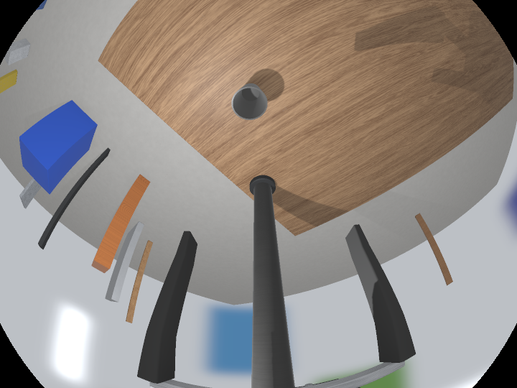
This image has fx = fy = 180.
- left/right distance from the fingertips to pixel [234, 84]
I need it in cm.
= left: 6.1
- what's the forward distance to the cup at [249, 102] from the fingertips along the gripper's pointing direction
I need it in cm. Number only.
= 39.6
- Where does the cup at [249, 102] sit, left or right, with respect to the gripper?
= left
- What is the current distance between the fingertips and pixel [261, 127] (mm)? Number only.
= 423
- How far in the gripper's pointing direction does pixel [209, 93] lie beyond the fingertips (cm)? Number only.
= 41.2
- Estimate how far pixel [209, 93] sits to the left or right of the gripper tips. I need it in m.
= left: 0.128
